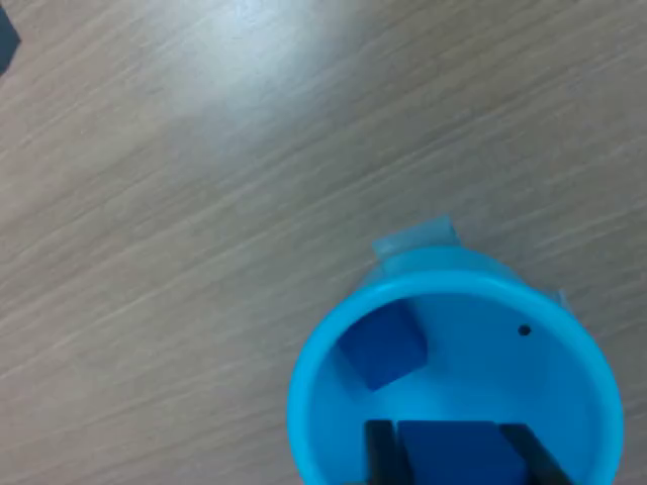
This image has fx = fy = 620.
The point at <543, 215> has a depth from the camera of twenty-four centimetres.
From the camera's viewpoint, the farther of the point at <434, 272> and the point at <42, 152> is the point at <42, 152>.
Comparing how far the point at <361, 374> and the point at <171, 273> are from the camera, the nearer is the point at <361, 374>.
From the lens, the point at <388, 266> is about twenty-three centimetres away.
